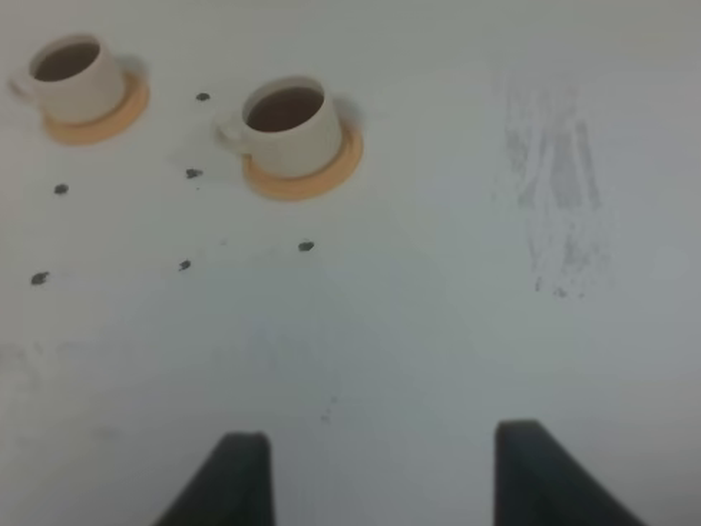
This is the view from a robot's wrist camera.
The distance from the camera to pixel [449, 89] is 21.1 in.
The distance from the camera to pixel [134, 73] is 24.1 in.
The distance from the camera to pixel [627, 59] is 20.5 in.
